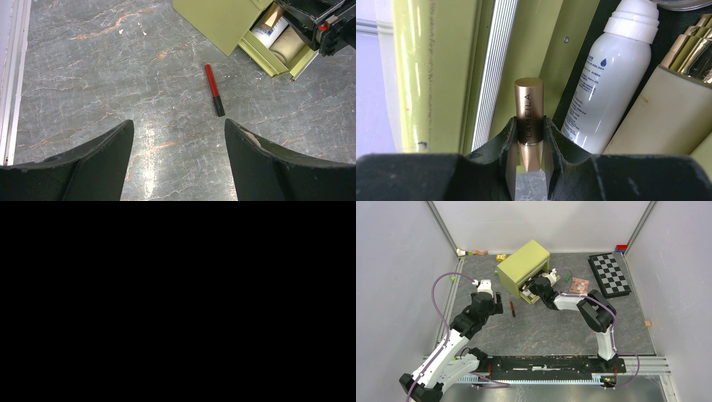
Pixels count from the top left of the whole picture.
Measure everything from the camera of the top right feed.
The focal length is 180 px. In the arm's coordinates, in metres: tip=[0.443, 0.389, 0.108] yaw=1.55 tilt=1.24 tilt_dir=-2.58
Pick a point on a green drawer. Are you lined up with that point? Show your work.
Green drawer: at (524, 50)
Where the gripper would land, going straight down: (531, 121)
Gap right in the picture ≈ 0.017 m (measured parallel to the ground, though from here the point appears left of the landing spot)
Gap up in the picture ≈ 0.052 m
Picture right, in the arm's axes = (cos(yaw), sin(yaw)) = (cos(1.55), sin(1.55)) = (0.021, 1.000)
Picture up, in the arm's axes = (-sin(yaw), cos(yaw)) = (-1.000, 0.021)
Move = gap right × picture right + gap up × picture up = 0.017 × (0.021, 1.000) + 0.052 × (-1.000, 0.021) = (-0.052, 0.018) m
Goal = tip + move = (0.443, 0.389) + (-0.052, 0.018) = (0.391, 0.407) m
Length of the move = √((-0.052)² + 0.018²) = 0.055 m
Lined up (within 0.02 m)? 0.055 ≥ 0.02, so no
